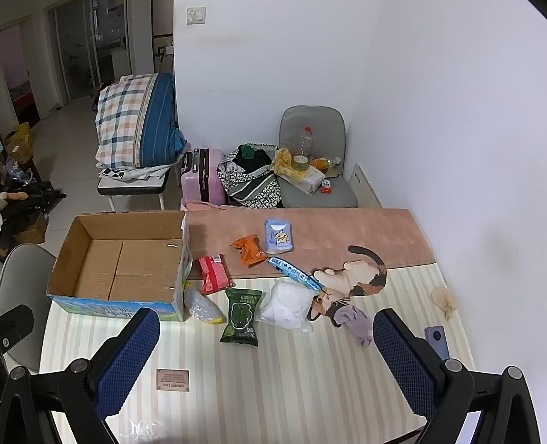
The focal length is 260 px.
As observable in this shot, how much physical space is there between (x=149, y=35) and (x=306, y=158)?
3334 millimetres

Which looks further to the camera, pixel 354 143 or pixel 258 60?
pixel 354 143

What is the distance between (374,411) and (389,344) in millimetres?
517

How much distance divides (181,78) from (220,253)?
0.971 metres

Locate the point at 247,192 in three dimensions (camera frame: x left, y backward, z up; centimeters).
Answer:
(13.1, -128.6, 15.1)

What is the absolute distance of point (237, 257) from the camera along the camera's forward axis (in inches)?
25.71

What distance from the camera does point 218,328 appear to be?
51.9 cm

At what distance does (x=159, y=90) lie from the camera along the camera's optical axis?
117.2cm

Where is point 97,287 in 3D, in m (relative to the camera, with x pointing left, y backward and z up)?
(0.449, -0.525, -0.161)

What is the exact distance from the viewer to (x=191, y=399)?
402mm

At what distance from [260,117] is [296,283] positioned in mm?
1003

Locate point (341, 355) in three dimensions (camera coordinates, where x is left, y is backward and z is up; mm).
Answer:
(-155, -504, -296)

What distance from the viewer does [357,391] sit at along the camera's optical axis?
446 mm

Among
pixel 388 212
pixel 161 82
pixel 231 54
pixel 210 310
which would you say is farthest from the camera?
pixel 161 82

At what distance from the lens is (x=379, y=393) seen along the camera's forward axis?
0.442 meters

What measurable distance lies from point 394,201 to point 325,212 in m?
0.397

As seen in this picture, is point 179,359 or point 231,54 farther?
point 231,54

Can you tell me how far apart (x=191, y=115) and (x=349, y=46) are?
90.3 cm

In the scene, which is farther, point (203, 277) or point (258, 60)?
point (258, 60)

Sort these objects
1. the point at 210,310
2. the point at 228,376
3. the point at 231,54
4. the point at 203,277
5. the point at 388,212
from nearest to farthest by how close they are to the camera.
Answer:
the point at 228,376, the point at 210,310, the point at 203,277, the point at 388,212, the point at 231,54

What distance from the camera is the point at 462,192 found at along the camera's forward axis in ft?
1.987

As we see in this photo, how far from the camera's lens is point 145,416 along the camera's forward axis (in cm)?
35.5

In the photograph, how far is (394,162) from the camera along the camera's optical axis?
975mm
